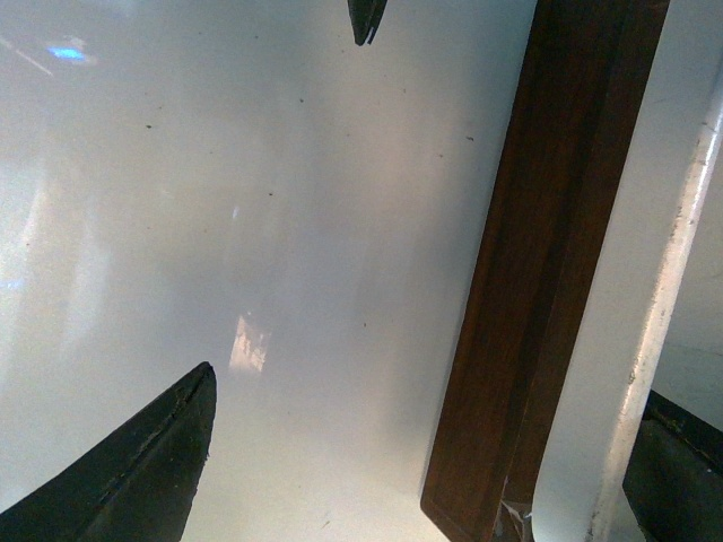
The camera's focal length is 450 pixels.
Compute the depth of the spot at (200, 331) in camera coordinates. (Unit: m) about 0.203 metres
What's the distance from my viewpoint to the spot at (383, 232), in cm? about 23.8 centimetres
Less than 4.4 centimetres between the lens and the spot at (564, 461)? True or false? false
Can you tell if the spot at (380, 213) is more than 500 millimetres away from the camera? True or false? false
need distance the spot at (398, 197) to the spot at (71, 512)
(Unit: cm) about 20.2 centimetres
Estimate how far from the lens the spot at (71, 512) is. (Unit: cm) about 6.2 centimetres
